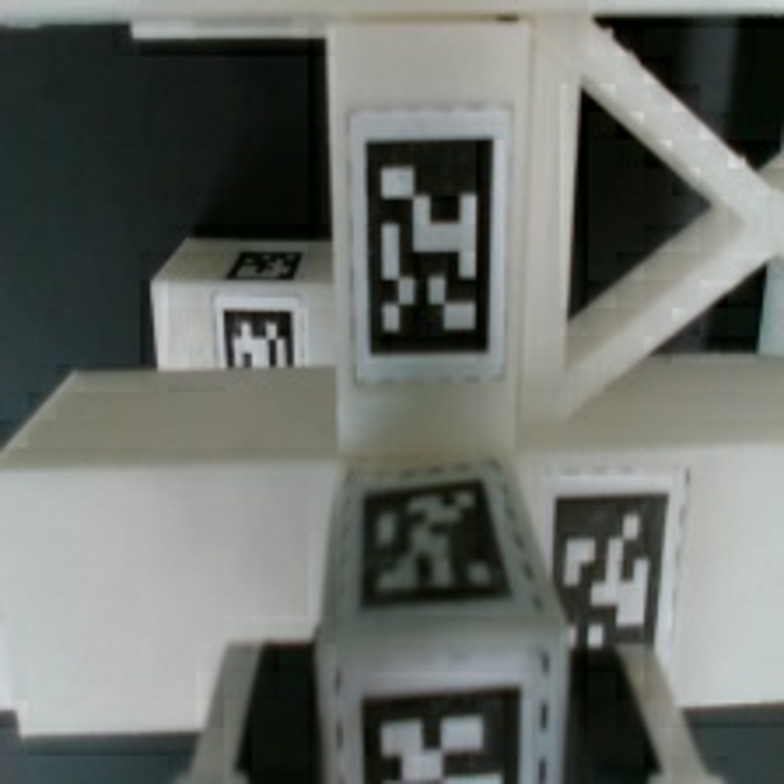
After mirroring the image left-to-right, would the tagged white block at (442, 638) sit to the left or right of the slanting white bar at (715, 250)? Answer in JSON.
Answer: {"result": "right"}
Sorting by position in the frame with the lowest in the image listed first, which of the tagged white block at (442, 638) or the square tag at (428, 190) comes first? Answer in JSON.
Answer: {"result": "the tagged white block"}
Which of the tagged white block at (442, 638) or the slanting white bar could the wrist camera touch with a longer straight move? Answer in JSON.
Answer: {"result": "the slanting white bar"}
If the camera faces along -z, as in OpenGL, which would have the smaller z coordinate, the tagged white block at (442, 638) or the slanting white bar? Answer in JSON.
Answer: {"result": "the slanting white bar"}
If a pointer landed on the square tag at (428, 190) when it was meant for the slanting white bar, which direction would correct it, right or left? Answer in JSON.
Answer: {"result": "right"}
